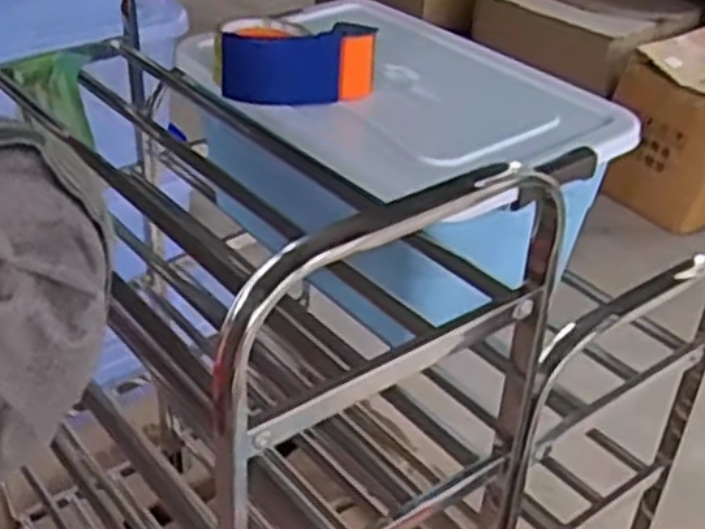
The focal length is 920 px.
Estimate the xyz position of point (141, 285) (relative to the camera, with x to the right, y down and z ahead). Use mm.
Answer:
(-267, 27, 1145)

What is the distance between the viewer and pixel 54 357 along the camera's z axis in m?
0.42

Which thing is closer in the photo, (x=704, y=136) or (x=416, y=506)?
(x=416, y=506)

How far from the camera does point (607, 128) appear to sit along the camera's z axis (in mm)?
798

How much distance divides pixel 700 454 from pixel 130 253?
4.136 ft

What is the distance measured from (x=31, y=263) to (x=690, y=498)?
1.61 m

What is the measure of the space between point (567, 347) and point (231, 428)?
0.999ft

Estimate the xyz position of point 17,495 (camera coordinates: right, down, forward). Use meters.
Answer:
(-0.455, 0.315, 1.213)

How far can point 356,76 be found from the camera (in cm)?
81.1

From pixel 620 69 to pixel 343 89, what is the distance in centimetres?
195.7

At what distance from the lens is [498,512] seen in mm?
757

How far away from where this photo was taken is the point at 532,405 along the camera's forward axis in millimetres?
693

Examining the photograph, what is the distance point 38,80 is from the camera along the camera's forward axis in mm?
954

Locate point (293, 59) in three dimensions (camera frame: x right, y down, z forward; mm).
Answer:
(-51, -177, 794)

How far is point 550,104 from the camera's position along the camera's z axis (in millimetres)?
815

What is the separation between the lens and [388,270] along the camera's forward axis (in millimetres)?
765

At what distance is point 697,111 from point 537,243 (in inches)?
80.31

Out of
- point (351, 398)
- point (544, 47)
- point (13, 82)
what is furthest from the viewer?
point (544, 47)

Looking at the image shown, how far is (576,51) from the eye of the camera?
2683 mm

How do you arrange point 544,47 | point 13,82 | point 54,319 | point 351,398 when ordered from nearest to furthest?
1. point 54,319
2. point 351,398
3. point 13,82
4. point 544,47

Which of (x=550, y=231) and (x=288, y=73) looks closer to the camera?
(x=550, y=231)

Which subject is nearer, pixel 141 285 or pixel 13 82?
pixel 13 82

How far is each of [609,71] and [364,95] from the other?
6.355 ft
